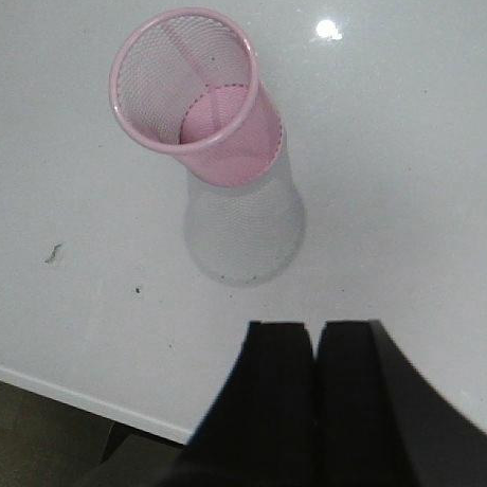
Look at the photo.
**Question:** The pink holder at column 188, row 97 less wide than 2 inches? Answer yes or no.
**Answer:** No.

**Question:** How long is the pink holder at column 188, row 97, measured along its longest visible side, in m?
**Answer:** 0.120 meters.

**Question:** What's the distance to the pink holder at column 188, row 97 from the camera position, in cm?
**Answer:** 38.5 centimeters.

